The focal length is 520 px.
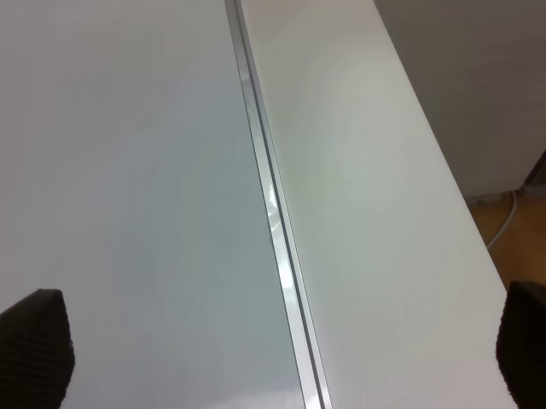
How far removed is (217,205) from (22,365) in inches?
12.80

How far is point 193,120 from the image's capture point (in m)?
0.48

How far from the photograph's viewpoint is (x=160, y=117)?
48.4 centimetres

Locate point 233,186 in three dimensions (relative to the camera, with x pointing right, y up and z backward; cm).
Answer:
(-3.5, 1.6, -43.4)

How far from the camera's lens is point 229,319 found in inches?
14.14

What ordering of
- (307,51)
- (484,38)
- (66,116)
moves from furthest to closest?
(484,38)
(307,51)
(66,116)

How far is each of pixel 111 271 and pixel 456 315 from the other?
0.25 m

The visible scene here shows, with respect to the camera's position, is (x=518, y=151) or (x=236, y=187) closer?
(x=236, y=187)

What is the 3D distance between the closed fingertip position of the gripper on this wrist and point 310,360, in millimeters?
235

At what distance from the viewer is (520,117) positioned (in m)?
1.03

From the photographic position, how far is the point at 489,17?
79.3 centimetres

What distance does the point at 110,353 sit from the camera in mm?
342

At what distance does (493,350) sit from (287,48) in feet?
1.19

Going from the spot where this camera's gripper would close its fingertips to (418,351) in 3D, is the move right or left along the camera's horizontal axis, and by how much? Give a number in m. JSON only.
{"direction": "right", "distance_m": 0.093}

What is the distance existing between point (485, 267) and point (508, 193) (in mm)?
1030

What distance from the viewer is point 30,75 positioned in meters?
0.52

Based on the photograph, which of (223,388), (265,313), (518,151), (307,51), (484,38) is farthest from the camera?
(518,151)

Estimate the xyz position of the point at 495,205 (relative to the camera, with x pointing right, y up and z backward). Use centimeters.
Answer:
(56.3, -0.1, -133.8)

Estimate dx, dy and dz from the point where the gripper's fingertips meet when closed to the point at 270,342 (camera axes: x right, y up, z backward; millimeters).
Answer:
(-6, -63, -229)

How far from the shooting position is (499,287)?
0.38 m

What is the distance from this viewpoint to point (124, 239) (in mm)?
398

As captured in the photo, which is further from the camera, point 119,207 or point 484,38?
point 484,38

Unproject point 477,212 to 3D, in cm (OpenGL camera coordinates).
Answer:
(51.2, -1.8, -132.4)

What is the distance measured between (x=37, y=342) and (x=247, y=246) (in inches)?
11.65

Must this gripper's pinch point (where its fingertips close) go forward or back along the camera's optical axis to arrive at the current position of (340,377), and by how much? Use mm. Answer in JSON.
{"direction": "forward", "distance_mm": 216}

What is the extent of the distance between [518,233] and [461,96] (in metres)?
0.50
